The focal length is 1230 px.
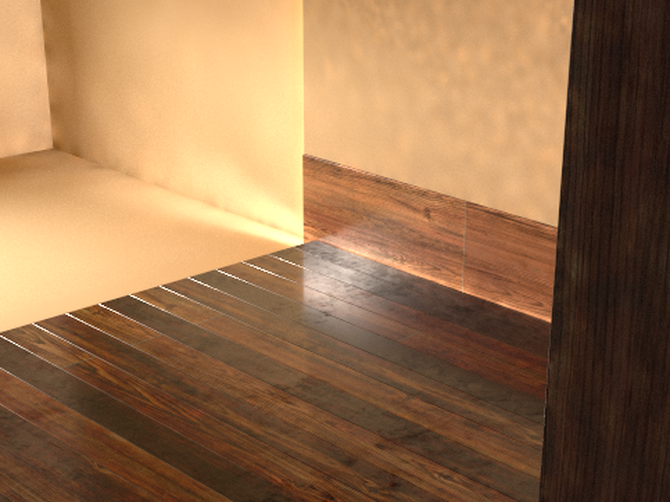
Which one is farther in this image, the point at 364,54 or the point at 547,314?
the point at 364,54

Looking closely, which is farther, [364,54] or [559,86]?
[364,54]

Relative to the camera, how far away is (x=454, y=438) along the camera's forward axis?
3147 mm

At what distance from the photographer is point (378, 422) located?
3.24 metres

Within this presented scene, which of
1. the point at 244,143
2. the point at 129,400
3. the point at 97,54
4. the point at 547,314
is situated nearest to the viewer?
the point at 129,400

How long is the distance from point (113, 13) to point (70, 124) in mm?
667

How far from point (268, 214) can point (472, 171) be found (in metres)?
1.17

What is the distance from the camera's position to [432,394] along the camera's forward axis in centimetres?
339

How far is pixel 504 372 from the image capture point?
11.6ft

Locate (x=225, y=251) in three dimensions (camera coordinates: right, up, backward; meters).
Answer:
(-0.40, 0.00, -4.66)

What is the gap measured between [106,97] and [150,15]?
0.53 m

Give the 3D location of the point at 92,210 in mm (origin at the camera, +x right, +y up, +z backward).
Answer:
(-968, 162, -5086)

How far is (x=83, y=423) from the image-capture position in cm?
325

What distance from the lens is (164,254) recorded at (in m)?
4.62

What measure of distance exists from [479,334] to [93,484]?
1.35 m

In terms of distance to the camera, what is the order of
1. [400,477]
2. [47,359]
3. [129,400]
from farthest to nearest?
[47,359]
[129,400]
[400,477]

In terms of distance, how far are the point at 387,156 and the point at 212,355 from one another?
3.43ft

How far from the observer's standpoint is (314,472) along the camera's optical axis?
2.99 metres

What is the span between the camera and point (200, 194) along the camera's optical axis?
17.1 ft

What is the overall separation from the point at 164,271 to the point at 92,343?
761 millimetres

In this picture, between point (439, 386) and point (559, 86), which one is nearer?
point (439, 386)

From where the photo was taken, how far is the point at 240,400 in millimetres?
3370

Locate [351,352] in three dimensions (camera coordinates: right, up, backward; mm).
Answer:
(50, -304, -3663)
